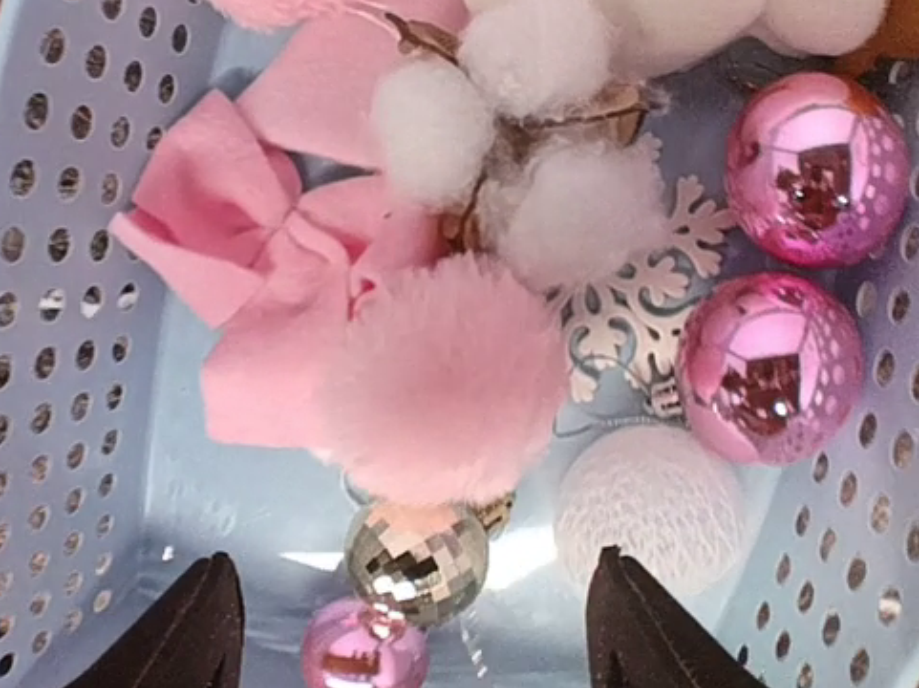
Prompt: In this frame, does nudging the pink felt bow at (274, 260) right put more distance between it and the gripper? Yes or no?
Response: no

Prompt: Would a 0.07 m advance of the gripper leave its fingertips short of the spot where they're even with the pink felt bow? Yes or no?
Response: yes

